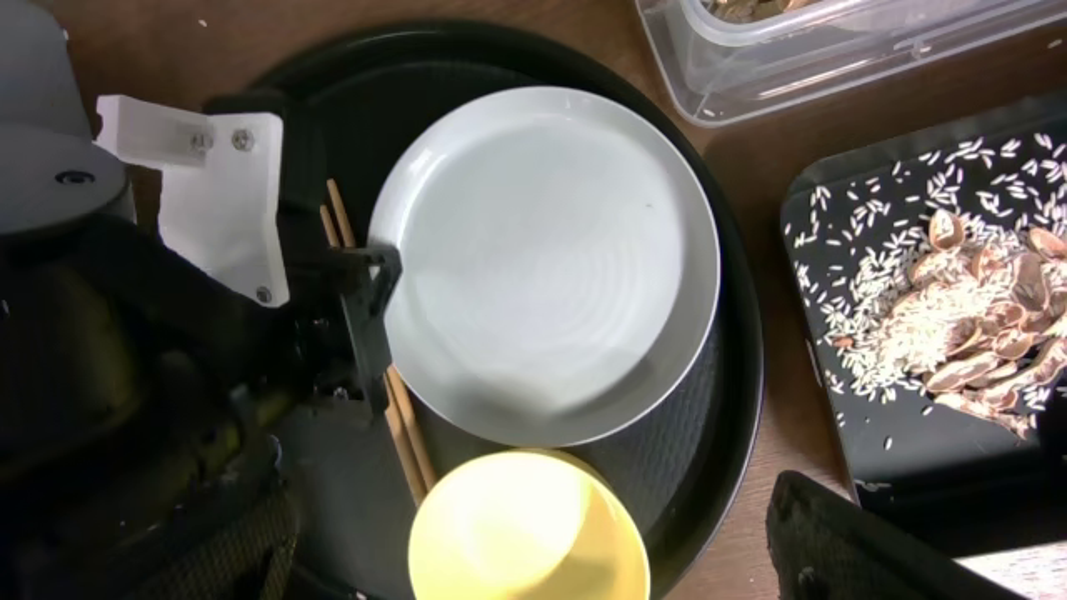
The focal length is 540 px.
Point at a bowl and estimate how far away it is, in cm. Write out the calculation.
Location: (524, 530)
Edge pixels: (414, 525), (634, 525)
Apparent size = 634 - 414 = 220 px
True size ≈ 11.1 cm
Depth = focal length × true size / apparent size = 540 × 11.1 / 220 = 27.2 cm
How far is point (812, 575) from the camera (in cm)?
8.0
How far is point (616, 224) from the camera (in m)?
0.287
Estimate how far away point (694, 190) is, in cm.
26.4
